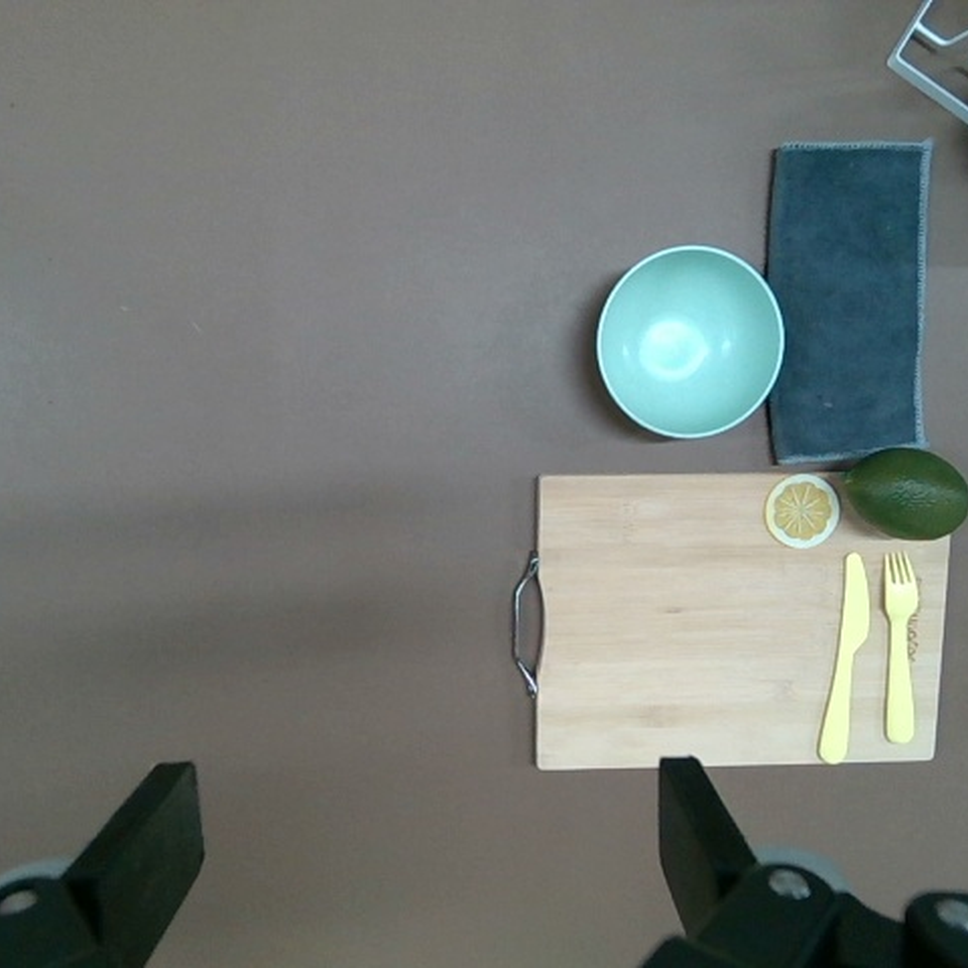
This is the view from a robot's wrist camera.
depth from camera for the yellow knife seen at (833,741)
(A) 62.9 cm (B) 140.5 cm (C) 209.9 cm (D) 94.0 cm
A
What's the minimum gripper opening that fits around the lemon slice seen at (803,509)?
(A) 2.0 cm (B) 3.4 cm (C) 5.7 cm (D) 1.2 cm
C
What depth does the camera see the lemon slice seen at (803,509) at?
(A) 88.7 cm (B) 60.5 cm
B
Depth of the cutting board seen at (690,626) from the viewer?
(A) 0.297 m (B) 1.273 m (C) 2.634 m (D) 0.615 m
D
